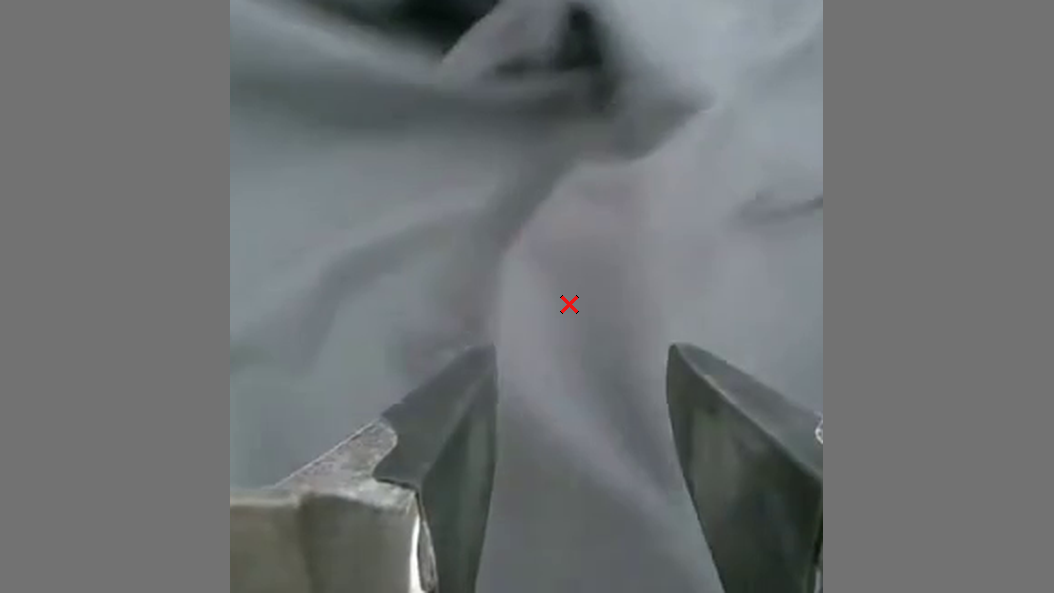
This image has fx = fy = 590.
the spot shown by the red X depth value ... 199mm
